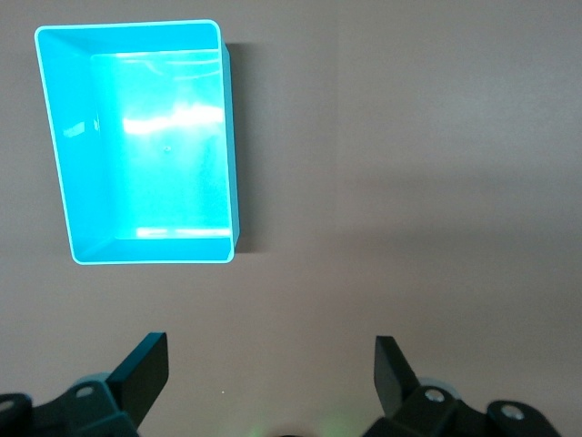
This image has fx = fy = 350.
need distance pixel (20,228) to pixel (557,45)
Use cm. 91.8cm
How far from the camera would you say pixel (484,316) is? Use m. 0.623m
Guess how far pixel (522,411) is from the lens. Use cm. 9.8cm
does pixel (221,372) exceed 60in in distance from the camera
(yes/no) no
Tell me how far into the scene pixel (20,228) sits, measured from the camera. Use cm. 61.0cm
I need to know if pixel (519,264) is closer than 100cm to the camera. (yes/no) yes
